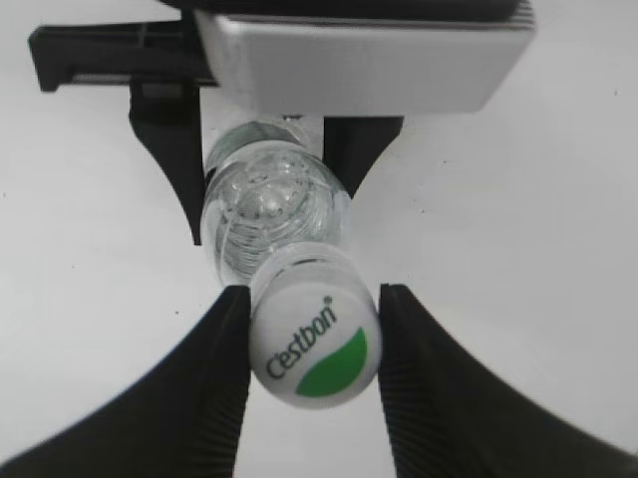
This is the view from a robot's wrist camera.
> How far does the spot at pixel column 471, row 186 lie from the point of view of this shot?
A. 9 centimetres
B. 17 centimetres
C. 31 centimetres
D. 55 centimetres
C
> Which is at a greater distance from the camera, the spot at pixel column 483, row 233 or the spot at pixel column 156, row 411?
A. the spot at pixel column 483, row 233
B. the spot at pixel column 156, row 411
A
> Which sits in front relative to the camera, the spot at pixel column 298, row 70 or the spot at pixel column 17, row 258?
A. the spot at pixel column 17, row 258
B. the spot at pixel column 298, row 70
B
> What's the 3D distance the spot at pixel column 438, row 291 to the spot at pixel column 483, row 233?
A. 7 centimetres
B. 5 centimetres
B
> For this image, is the spot at pixel column 548, row 120 less than 10 centimetres away from the camera?
A. No
B. Yes
A
